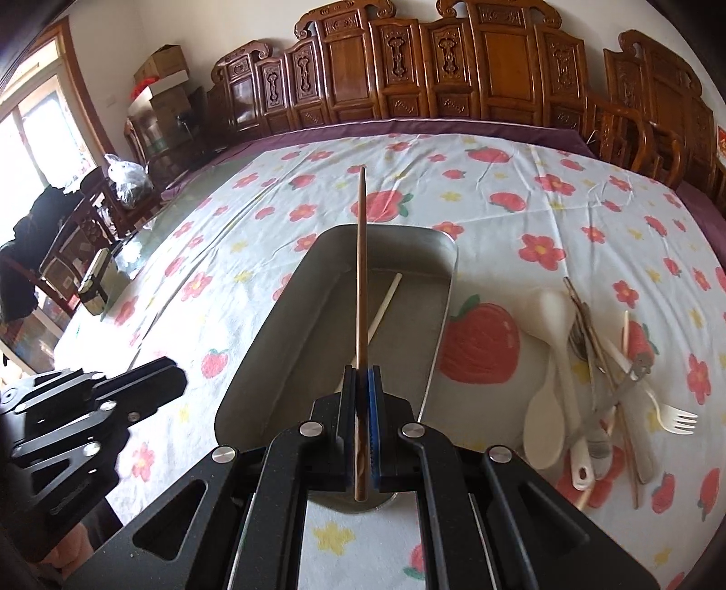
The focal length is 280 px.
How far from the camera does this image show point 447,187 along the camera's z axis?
1.160ft

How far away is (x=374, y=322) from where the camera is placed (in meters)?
0.236

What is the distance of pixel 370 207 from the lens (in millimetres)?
355

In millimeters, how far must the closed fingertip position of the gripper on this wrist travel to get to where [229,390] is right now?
94

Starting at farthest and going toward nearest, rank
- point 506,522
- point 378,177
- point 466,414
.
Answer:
point 378,177 → point 466,414 → point 506,522

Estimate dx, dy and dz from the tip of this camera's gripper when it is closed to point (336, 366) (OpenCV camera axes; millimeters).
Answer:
(-21, 12, 90)

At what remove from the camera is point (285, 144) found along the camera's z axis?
106.8cm

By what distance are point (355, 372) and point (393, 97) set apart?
49.94 inches

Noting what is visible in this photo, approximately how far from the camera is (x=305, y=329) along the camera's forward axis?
23.7 centimetres

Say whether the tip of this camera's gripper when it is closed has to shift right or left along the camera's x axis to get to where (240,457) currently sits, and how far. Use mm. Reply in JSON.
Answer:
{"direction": "left", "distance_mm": 36}

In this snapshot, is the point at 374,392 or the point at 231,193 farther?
the point at 231,193

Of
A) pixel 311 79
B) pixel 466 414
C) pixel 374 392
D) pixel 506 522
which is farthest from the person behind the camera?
pixel 311 79

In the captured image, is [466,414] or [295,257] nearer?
[466,414]

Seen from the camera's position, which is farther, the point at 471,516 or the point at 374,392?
the point at 374,392

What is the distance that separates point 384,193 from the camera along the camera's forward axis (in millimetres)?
371

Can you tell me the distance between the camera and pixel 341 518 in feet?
0.476

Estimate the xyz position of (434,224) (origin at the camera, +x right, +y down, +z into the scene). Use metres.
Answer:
(0.085, -0.095, 0.305)

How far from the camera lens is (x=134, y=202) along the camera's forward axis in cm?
119.6

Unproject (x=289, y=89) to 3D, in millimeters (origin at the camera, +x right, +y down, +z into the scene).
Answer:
(-373, -1126, 1095)

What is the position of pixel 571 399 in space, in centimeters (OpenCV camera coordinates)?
(15.5, 6.8, 15.5)

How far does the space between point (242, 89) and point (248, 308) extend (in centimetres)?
165.5

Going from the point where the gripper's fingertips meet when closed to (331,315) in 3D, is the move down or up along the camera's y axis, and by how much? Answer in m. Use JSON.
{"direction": "up", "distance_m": 0.028}

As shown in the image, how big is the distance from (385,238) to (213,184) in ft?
2.062

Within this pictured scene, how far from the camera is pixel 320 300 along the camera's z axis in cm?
25.7

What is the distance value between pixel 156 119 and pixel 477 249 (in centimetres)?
195.9

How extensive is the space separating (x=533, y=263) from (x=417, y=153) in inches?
12.48

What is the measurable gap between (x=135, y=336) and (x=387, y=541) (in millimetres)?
399
